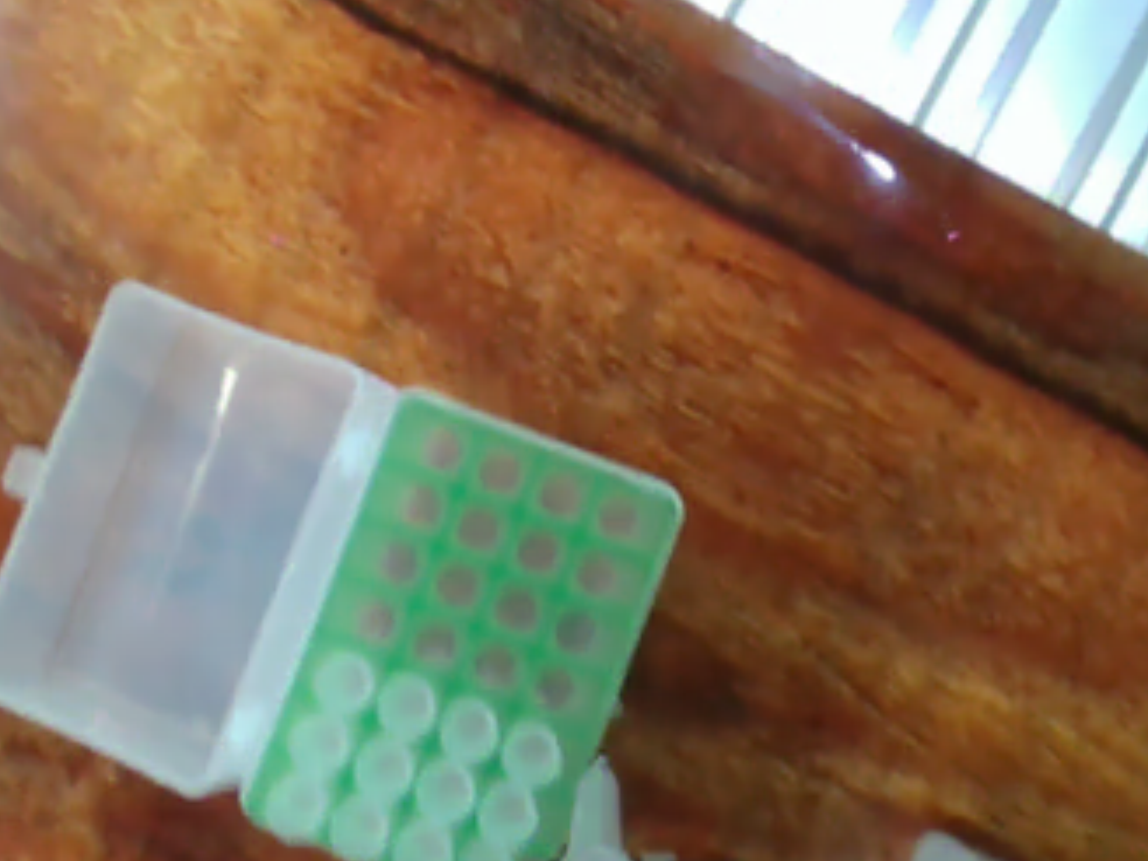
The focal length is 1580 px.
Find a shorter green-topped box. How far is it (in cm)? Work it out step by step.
Pixel: (327, 586)
Opposite edges: (236, 785), (388, 390)
Span in the image = sqrt((388 - 236)^2 + (785 - 390)^2) = 423 px
Real span ≈ 11.8 cm
Depth = focal length * real span / span in the image = 1580 * 11.8 / 423 = 44.1 cm
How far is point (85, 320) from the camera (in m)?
0.564
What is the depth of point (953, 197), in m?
0.583
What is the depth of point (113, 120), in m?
0.567
